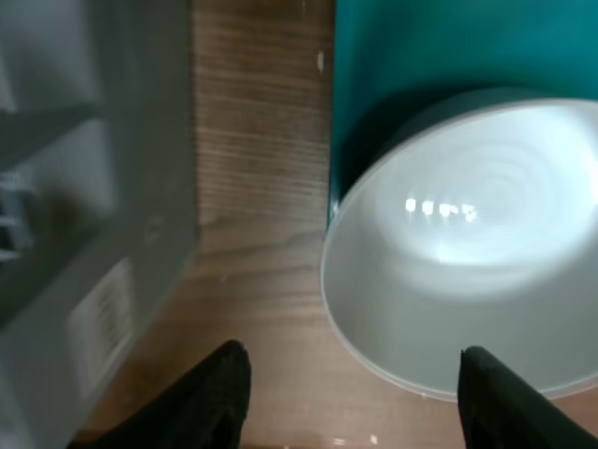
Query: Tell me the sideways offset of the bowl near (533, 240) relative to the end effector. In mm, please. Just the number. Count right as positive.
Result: +73
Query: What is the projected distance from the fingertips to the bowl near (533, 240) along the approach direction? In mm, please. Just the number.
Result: 83
